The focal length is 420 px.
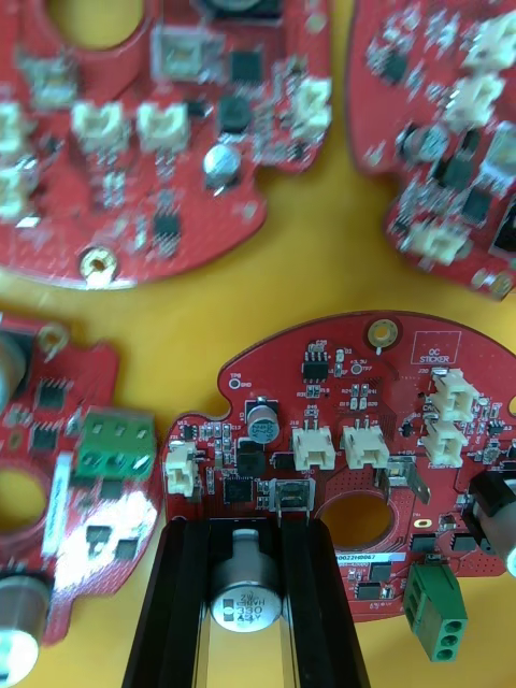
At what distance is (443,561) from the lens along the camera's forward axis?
0.359 feet

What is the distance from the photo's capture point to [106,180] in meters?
0.080

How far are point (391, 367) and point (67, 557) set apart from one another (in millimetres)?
93

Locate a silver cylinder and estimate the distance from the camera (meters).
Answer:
[245,602], 0.086 meters

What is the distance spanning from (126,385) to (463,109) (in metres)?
0.094

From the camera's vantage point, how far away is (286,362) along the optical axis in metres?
0.091

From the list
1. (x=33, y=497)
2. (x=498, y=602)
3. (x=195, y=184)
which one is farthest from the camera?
(x=498, y=602)

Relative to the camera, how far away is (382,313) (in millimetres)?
88

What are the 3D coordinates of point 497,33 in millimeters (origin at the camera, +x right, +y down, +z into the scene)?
(48, -58, 80)

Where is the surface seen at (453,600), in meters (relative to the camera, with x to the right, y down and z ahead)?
(0.049, 0.064, 0.100)

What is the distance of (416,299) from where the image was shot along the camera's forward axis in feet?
0.350

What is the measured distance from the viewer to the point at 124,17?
0.084 metres

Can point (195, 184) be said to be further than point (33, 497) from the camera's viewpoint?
No

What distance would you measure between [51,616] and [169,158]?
0.117 metres

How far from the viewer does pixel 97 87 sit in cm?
7.9

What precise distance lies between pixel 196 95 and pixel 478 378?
0.084 meters

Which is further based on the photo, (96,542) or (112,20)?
(96,542)

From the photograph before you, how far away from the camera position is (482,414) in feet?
0.314
